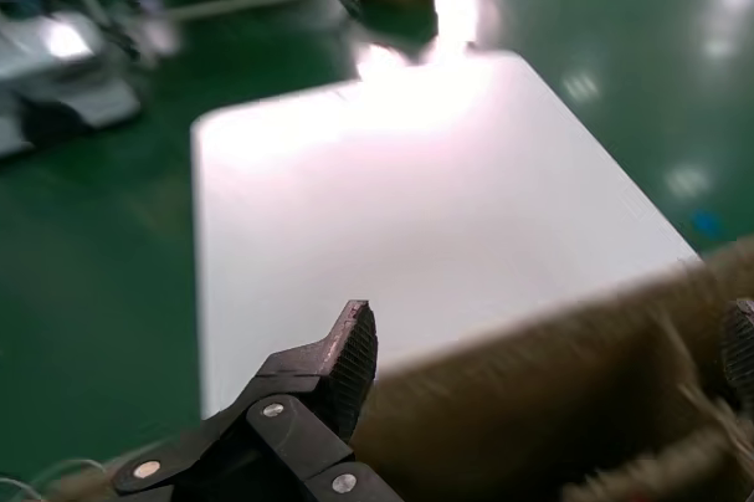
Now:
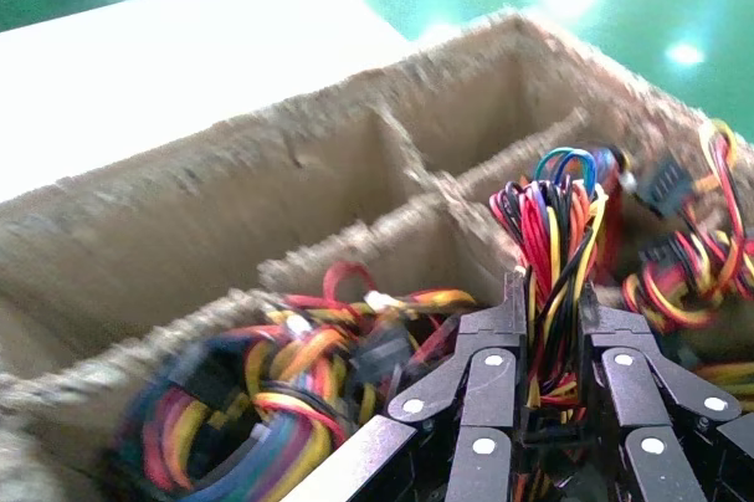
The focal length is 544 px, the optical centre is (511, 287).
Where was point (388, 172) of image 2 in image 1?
[649, 369]
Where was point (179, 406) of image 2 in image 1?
out of view
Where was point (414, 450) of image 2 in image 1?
on the gripper
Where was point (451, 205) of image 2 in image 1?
[737, 449]
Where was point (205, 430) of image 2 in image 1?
out of view
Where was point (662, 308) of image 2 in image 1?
out of view
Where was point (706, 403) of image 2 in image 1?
on the gripper
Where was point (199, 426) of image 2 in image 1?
out of view
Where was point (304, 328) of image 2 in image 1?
out of view
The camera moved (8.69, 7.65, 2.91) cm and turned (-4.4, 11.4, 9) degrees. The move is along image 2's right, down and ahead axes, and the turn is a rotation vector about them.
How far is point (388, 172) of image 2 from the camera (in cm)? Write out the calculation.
Same point in image 1: (649, 369)
Lens distortion: small
Corrected for the turn = (649, 369) rotated by (4.4, -11.4, -9) degrees = (545, 311)
Shift in x = 545 − 388 = 157 px
Pixels from centre = 545 − 511 = 34 px
Depth = (focal length × move right − pixels from centre × move ahead) ÷ shift = (544 × 8.69 − 34 × 2.91) ÷ 157 = (4727.36 − 98.94) ÷ 157 = 4628.42 ÷ 157 = 29.5 cm
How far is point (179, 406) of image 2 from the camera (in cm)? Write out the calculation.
Same point in image 1: out of view, so can't triangulate
Depth ≈ 19.0 cm
